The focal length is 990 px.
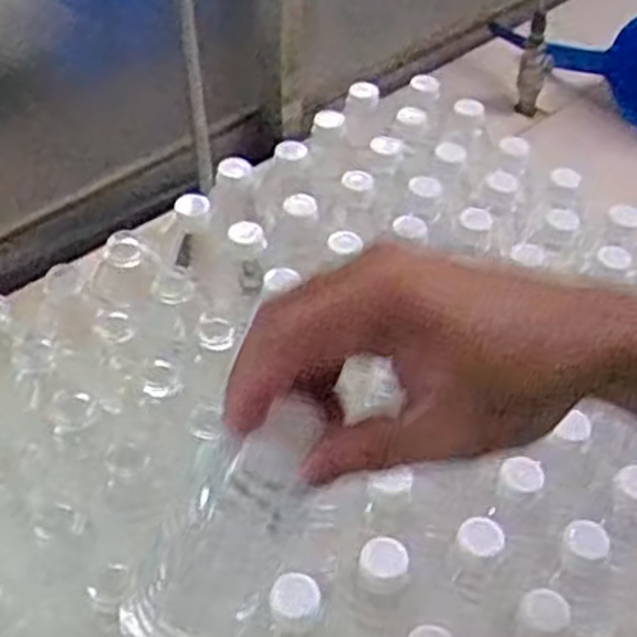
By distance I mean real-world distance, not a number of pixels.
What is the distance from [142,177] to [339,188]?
0.287 meters

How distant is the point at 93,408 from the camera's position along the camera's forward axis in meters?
0.634

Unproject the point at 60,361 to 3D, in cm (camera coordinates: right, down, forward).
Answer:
(-17.0, 2.8, 66.0)

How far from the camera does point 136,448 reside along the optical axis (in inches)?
24.33

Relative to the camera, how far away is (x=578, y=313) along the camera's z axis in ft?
1.206

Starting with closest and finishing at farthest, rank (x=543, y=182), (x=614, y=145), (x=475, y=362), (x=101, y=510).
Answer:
(x=475, y=362)
(x=101, y=510)
(x=543, y=182)
(x=614, y=145)

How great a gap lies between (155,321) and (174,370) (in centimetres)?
4.5

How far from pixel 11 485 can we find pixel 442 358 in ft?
1.183

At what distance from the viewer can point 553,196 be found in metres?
0.791

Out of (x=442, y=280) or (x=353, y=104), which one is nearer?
(x=442, y=280)

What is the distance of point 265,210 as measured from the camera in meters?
0.777

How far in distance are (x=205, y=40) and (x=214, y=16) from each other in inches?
1.04

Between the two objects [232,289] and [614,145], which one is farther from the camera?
[614,145]

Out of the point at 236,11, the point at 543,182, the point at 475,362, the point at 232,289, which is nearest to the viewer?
the point at 475,362

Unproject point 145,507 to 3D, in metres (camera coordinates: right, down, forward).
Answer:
(-0.103, 0.113, 0.597)

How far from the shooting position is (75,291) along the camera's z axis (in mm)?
715

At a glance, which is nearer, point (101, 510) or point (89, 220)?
point (101, 510)

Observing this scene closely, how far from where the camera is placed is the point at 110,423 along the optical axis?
24.67 inches

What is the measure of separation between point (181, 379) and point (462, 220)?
0.859 feet

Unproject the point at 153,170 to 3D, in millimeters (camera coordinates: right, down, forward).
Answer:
(-166, -149, 1005)

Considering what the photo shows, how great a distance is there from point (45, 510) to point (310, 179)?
0.351 metres

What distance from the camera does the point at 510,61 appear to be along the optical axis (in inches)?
46.34

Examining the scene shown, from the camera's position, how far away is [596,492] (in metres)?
0.626
